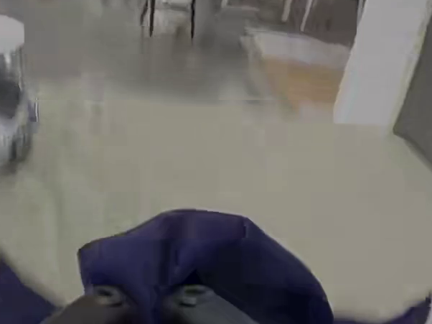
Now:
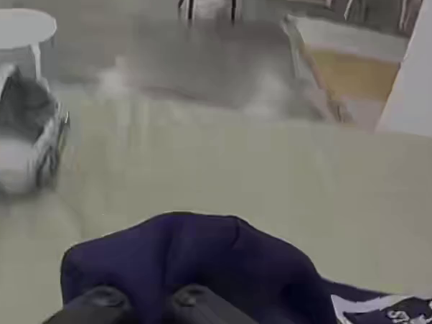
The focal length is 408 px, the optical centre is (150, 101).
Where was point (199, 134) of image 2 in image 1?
[158, 122]
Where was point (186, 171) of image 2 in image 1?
[146, 151]
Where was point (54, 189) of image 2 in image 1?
[29, 166]
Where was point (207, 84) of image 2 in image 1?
[168, 92]
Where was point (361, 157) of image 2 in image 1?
[307, 141]
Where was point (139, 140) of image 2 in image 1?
[104, 127]
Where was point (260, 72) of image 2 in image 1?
[218, 81]
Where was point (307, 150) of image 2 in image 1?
[257, 135]
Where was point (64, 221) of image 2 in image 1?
[40, 191]
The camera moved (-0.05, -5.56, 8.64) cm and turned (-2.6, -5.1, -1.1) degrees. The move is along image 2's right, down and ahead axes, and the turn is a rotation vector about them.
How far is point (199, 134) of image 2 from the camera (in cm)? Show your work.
Same point in image 1: (158, 122)
Lens distortion: small
With the camera's turn undone = (158, 122) rotated by (2.6, 5.1, 1.1) degrees = (194, 104)
Parallax in y = 104 − 134 = -30 px
Pixels from centre = 104 − 101 = 3 px
Depth = (focal length × move down − pixels from centre × move ahead) ÷ parallax = (408 × (-5.56) − 3 × 8.64) ÷ (-30) = (-2268.48 − 25.92) ÷ (-30) = -2294.4 ÷ (-30) = 76.5 cm
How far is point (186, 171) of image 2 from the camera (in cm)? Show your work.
Same point in image 1: (146, 151)
Lens distortion: small
With the camera's turn undone = (146, 151) rotated by (2.6, 5.1, 1.1) degrees = (182, 133)
Parallax in y = 133 − 171 = -38 px
Pixels from centre = 133 − 101 = 32 px
Depth = (focal length × move down − pixels from centre × move ahead) ÷ parallax = (408 × (-5.56) − 32 × 8.64) ÷ (-38) = (-2268.48 − 276.48) ÷ (-38) = -2544.96 ÷ (-38) = 67.0 cm
